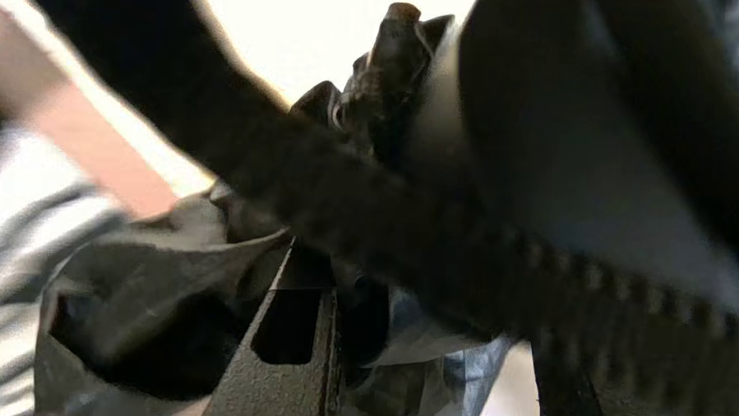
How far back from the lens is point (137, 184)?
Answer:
It's 742mm away.
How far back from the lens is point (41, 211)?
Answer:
It's 717mm away.
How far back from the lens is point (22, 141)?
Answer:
It's 669mm away.
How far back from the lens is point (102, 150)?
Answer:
It's 704mm away.
